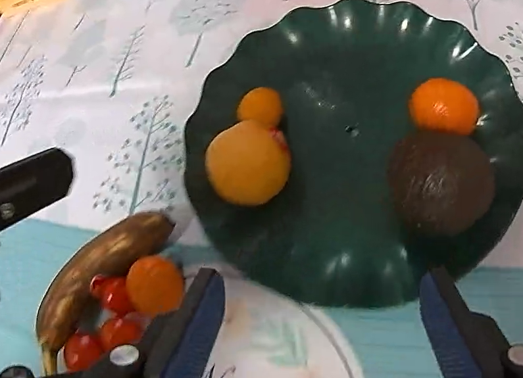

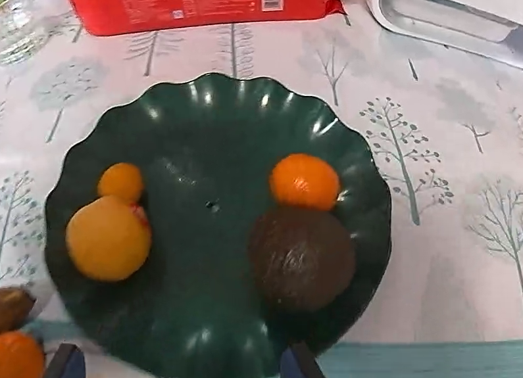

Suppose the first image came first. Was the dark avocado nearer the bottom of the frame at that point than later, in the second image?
No
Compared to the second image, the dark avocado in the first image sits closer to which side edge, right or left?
Right
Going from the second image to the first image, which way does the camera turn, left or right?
Left
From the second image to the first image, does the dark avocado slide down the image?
No
